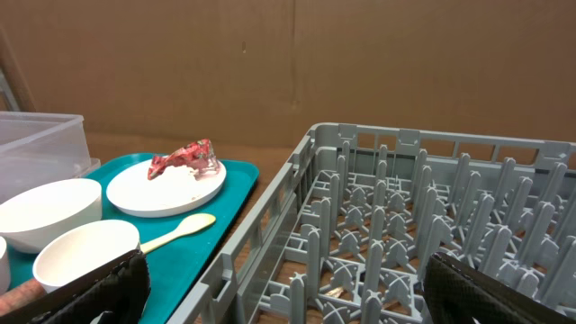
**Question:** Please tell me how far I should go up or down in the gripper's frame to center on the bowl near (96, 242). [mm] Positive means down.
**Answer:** 105

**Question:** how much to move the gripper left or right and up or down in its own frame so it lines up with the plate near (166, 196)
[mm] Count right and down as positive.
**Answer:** [-189, 172]

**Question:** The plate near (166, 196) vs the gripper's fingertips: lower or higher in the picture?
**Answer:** higher

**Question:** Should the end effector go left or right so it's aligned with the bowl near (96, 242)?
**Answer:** left

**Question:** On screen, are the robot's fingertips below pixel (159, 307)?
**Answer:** nope

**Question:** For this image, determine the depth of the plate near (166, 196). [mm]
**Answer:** 460

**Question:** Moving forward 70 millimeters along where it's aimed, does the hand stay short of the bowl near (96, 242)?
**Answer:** yep

